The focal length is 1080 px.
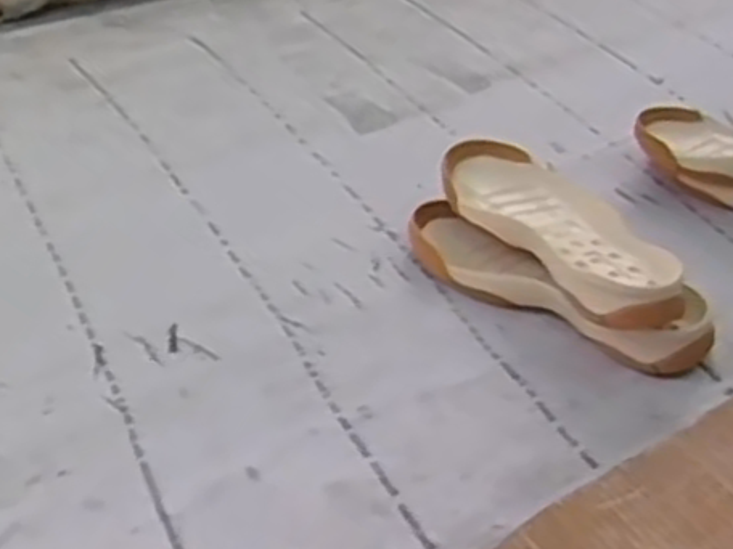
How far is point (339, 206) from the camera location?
91.8cm

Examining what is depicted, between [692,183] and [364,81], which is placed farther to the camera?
[364,81]

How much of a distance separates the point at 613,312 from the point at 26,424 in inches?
15.45

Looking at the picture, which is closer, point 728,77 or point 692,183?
point 692,183

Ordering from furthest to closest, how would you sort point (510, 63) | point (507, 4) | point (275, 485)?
point (507, 4), point (510, 63), point (275, 485)

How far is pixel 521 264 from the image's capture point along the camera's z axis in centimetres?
81.5

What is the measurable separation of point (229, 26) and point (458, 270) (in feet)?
1.659

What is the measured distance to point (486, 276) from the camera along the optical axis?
31.97 inches

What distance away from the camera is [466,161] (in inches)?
34.92

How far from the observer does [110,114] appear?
3.358 feet

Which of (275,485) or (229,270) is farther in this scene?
(229,270)

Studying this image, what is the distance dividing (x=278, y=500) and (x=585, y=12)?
785 mm

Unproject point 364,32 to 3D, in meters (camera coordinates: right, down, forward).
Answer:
(-0.003, -0.263, 1.179)

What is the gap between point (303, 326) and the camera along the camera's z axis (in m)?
0.791

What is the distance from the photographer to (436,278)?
83.6 centimetres

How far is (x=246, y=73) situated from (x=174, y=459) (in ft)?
1.742

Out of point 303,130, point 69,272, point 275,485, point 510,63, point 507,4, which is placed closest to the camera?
point 275,485

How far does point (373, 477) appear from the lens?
26.68 inches

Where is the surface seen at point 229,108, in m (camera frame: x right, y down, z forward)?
(-0.131, -0.160, 1.053)

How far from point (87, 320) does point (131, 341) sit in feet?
0.133

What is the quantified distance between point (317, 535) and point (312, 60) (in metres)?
0.611

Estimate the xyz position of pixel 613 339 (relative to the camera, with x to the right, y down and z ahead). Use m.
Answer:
(0.173, 0.046, 0.753)

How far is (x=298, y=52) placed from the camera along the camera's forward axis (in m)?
1.144
